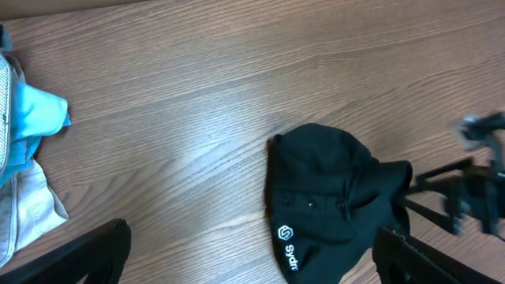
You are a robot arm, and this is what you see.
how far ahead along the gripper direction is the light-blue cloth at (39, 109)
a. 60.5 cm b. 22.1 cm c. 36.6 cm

b. 22.1 cm

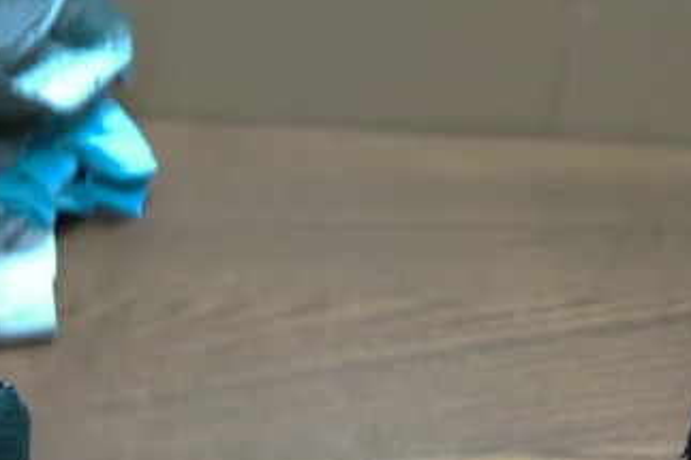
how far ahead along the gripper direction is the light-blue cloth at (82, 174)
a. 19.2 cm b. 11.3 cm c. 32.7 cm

c. 32.7 cm

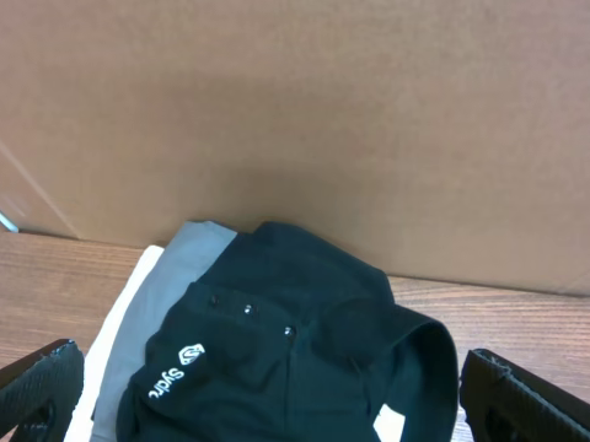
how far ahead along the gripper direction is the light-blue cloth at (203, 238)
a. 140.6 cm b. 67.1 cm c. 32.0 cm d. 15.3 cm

c. 32.0 cm

